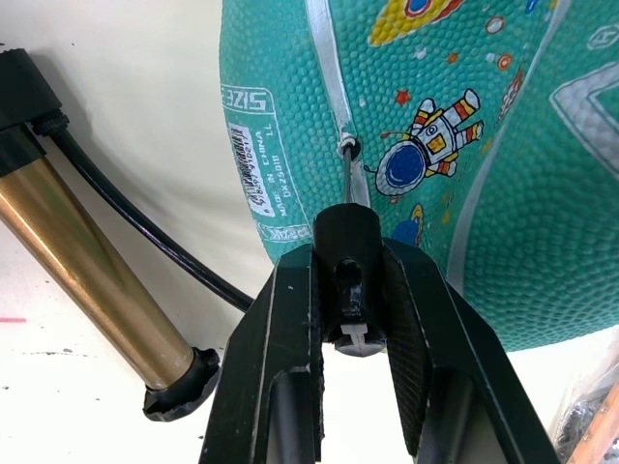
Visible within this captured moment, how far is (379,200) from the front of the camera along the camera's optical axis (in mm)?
123

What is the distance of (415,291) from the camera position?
74 mm

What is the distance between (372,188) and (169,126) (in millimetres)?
113

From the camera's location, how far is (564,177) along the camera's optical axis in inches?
3.07

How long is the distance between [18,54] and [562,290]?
0.200m

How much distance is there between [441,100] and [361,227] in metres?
0.048

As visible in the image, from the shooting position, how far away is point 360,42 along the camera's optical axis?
0.097 meters

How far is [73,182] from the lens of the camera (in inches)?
6.94

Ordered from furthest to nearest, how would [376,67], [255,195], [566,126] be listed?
[255,195] > [376,67] > [566,126]

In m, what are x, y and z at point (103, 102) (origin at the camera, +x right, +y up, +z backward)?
(-0.094, 0.057, -0.171)

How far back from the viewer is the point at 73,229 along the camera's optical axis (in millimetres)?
164

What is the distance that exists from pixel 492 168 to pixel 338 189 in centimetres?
4.4

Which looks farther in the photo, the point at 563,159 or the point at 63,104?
the point at 63,104

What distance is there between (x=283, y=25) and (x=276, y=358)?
0.082 meters

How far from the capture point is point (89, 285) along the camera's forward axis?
17.1cm

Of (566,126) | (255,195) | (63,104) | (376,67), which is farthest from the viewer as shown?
(63,104)

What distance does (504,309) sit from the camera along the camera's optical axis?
0.094 metres

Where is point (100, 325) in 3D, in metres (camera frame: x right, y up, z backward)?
(-0.102, -0.047, -0.181)

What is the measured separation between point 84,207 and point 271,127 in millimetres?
123

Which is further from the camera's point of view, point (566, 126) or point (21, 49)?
point (21, 49)

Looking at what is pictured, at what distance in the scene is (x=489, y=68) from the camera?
0.103 m

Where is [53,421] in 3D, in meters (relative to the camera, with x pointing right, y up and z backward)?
(-0.157, -0.118, -0.228)

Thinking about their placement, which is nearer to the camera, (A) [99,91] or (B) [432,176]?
(B) [432,176]
